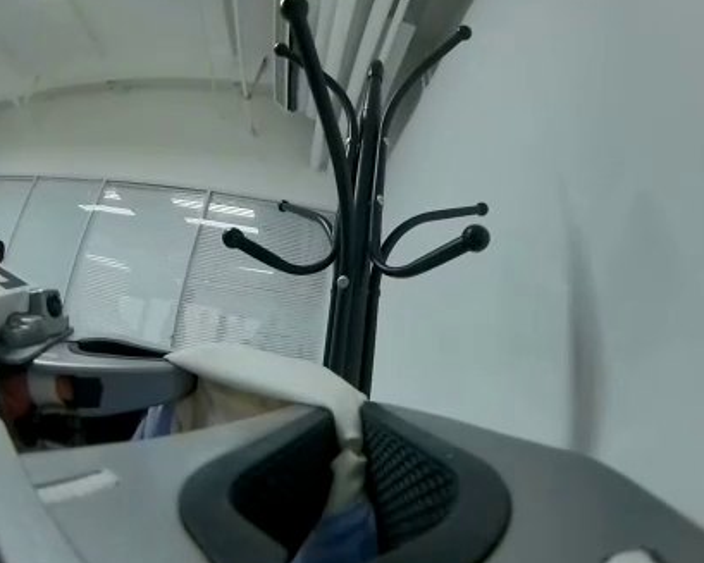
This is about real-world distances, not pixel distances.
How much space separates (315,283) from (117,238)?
67.39 inches

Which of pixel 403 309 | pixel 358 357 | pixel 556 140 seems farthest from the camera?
pixel 403 309

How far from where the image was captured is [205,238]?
187.7cm

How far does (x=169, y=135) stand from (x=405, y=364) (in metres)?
2.70

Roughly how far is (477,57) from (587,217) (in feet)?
2.68

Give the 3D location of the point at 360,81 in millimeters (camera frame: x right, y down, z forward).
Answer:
(49, -1193, 1318)

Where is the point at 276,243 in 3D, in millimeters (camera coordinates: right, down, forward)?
(-601, -300, 1999)

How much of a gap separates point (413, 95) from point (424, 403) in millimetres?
1741

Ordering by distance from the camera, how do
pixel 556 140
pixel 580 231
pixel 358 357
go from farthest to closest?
pixel 556 140 → pixel 580 231 → pixel 358 357

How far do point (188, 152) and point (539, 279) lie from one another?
2617 mm

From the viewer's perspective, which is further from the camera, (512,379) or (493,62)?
(493,62)

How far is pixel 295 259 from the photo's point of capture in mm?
2008

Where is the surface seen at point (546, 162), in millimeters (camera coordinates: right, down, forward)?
(430, -261, 462)

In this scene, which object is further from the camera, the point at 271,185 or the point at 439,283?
the point at 271,185

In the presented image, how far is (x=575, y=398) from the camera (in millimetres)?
339

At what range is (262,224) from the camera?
2.00m

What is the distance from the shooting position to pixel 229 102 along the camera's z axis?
2105 mm

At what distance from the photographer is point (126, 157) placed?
5.865 ft

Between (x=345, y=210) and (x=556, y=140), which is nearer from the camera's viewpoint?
(x=345, y=210)

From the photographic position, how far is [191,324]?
1.74 m

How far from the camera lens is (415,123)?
135.2cm

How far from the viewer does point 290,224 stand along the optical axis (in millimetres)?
2050

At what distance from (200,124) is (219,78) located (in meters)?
0.48
